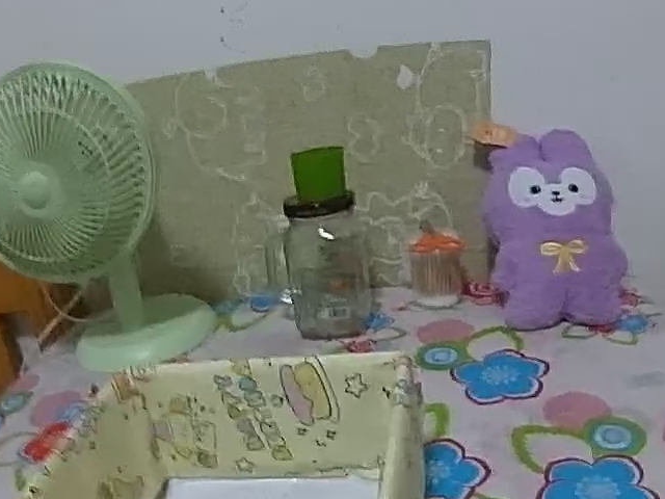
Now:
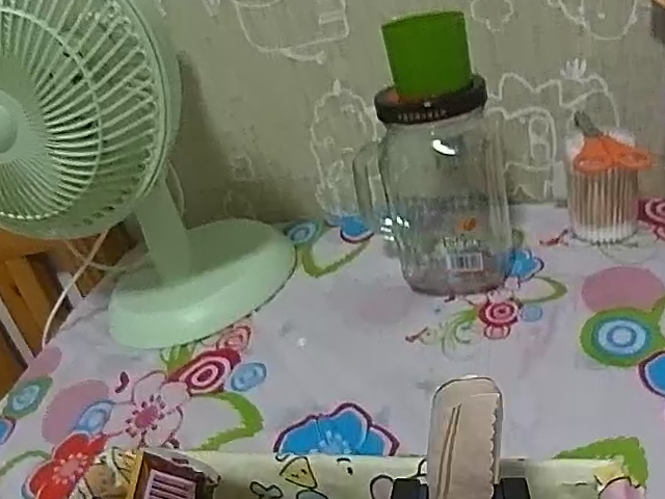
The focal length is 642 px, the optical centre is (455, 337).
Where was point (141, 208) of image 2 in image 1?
[115, 271]
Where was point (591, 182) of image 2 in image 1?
[426, 264]
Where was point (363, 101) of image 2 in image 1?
[272, 209]
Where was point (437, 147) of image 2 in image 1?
[322, 234]
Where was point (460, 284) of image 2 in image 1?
[335, 330]
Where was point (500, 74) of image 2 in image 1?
[367, 192]
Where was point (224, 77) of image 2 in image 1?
[173, 186]
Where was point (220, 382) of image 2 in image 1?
hidden
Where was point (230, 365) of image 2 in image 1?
hidden
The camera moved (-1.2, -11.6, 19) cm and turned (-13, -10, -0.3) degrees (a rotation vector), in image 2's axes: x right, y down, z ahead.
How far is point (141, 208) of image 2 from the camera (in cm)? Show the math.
Match in image 1: (115, 271)
Lens distortion: too large to triangulate
Estimated depth ≈ 45.2 cm
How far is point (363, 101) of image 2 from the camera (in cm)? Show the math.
Match in image 1: (272, 209)
Lens distortion: too large to triangulate
Estimated depth ≈ 51.2 cm
